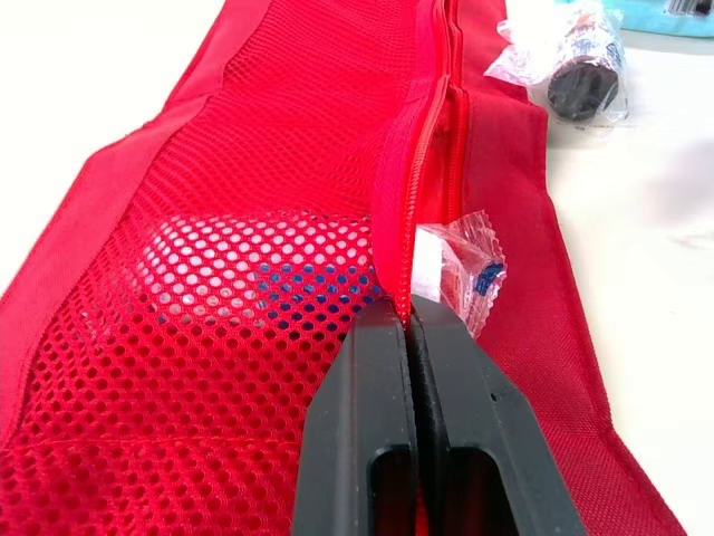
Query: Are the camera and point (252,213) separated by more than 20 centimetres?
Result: Nope.
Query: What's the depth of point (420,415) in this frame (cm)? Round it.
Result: 7 centimetres.
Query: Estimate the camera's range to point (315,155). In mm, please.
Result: 150 millimetres.
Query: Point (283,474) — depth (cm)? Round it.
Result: 9 centimetres.
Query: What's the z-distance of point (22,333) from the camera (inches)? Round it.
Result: 5 inches.
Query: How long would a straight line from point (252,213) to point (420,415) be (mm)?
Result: 84 millimetres.
